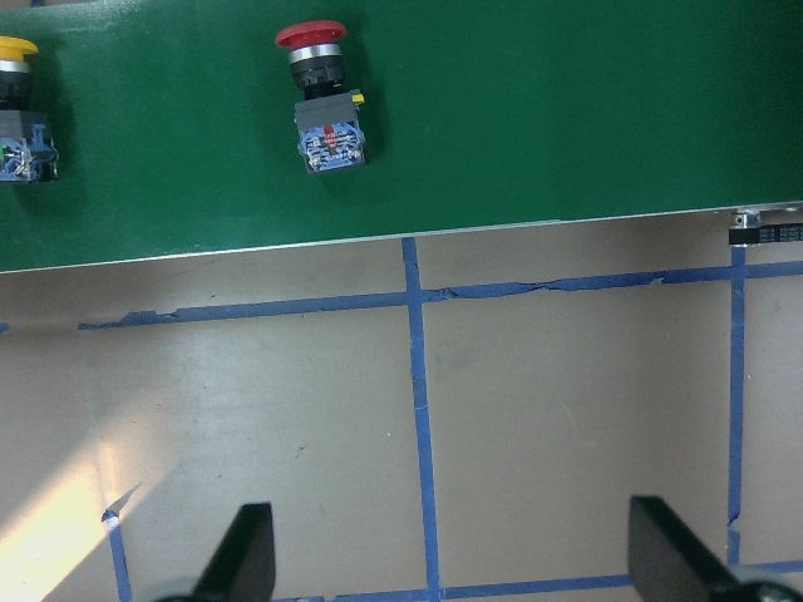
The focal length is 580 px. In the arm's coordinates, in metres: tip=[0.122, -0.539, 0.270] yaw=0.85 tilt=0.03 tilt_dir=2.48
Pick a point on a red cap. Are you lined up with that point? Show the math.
Red cap: pixel (296, 36)
Going straight down, the gripper lands at: (422, 348)
Gap right in the picture ≈ -0.065 m
Gap up in the picture ≈ 0.188 m
Picture right, in the arm's axes = (cos(yaw), sin(yaw)) = (cos(0.85), sin(0.85)) = (0.660, 0.751)
Picture up, in the arm's axes = (-sin(yaw), cos(yaw)) = (-0.751, 0.660)
Move = gap right × picture right + gap up × picture up = -0.065 × (0.660, 0.751) + 0.188 × (-0.751, 0.660) = (-0.184, 0.075) m
Target = tip + move = (0.122, -0.539) + (-0.184, 0.075) = (-0.062, -0.464) m
Distance to move = √((-0.184)² + 0.075²) = 0.199 m
Lined up (within 0.02 m)? 0.199 ≥ 0.02, so no
